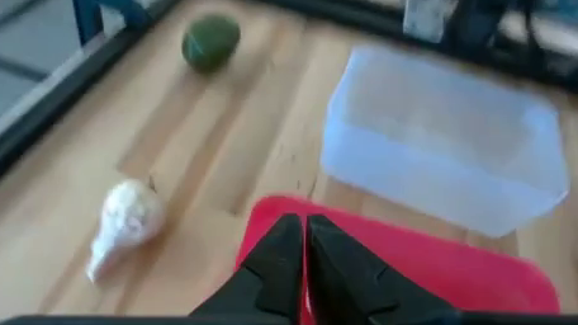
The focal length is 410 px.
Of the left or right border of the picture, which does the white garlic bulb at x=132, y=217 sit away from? right
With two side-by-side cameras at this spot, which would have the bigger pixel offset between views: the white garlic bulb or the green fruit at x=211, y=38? the white garlic bulb
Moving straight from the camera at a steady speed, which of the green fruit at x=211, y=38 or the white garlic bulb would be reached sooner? the white garlic bulb
